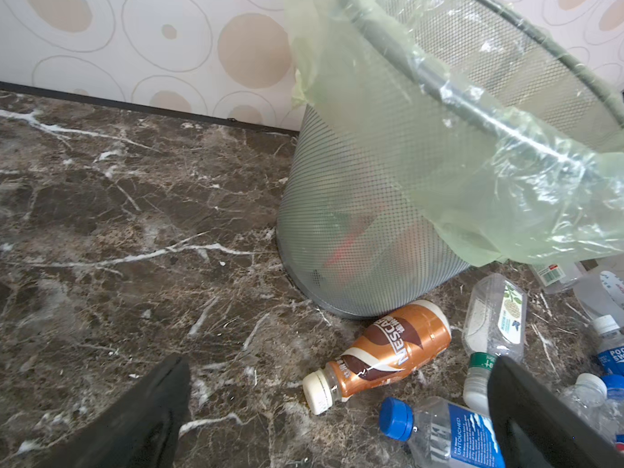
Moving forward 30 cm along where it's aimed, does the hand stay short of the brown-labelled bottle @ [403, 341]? No.
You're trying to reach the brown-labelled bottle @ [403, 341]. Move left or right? right
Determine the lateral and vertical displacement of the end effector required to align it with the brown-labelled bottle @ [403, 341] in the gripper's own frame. 7.0 cm right, 17.1 cm down.
